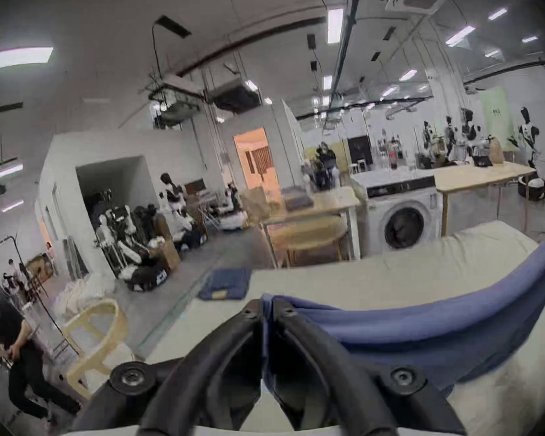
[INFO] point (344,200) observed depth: 144 cm
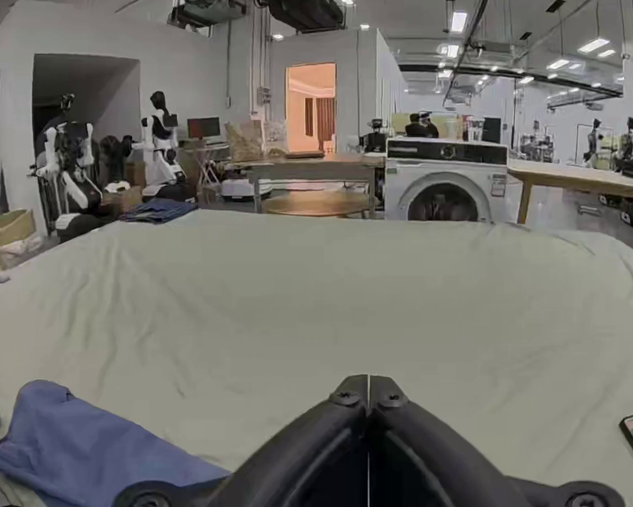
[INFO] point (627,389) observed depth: 25 cm
